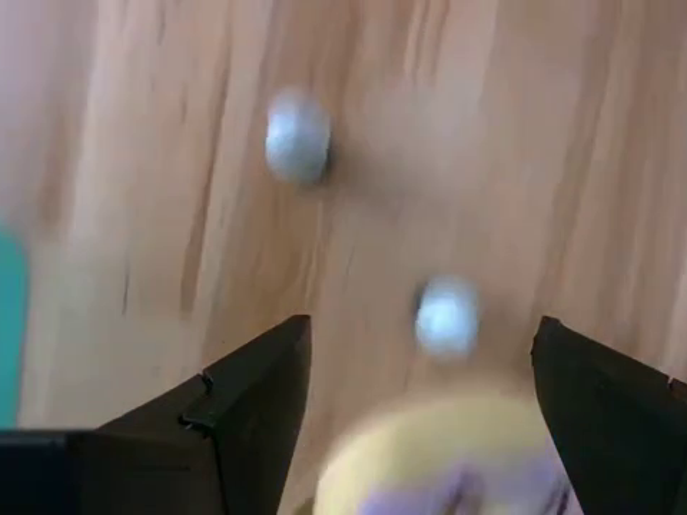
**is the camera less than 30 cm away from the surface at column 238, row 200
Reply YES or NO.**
YES

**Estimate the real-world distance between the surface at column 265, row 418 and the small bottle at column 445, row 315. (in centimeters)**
approx. 6.5 cm

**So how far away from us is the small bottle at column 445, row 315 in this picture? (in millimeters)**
approx. 125 mm

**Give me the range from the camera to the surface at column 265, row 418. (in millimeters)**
approx. 75 mm

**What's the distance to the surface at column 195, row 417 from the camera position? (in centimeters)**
approx. 6.2 cm

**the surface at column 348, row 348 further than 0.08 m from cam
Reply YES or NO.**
YES

